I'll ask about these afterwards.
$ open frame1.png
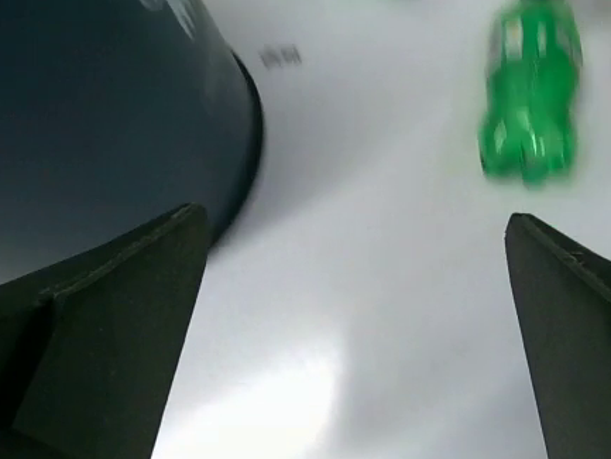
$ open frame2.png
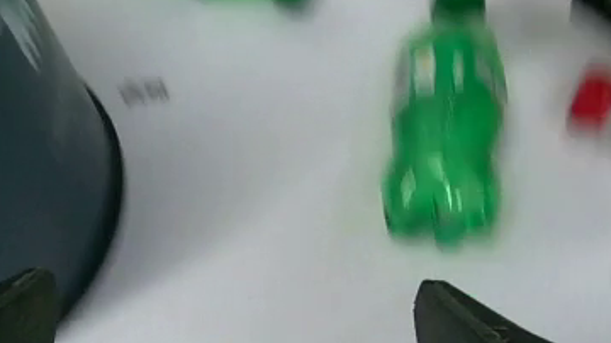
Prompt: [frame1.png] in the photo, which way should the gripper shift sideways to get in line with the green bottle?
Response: Right

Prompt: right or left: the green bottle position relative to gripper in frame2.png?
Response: Right

